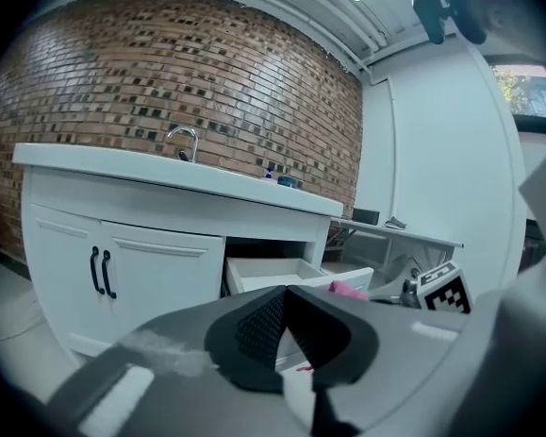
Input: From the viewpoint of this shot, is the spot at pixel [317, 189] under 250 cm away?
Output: yes
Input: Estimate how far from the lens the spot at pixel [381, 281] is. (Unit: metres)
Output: It's 0.633 m away.
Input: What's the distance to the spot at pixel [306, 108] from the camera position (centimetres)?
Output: That's 87.5 cm.
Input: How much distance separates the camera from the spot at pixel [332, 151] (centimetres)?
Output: 103.8 cm.
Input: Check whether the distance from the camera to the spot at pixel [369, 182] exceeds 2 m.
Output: no
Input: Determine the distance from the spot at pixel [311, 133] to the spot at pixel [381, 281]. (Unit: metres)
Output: I get 1.077 m.
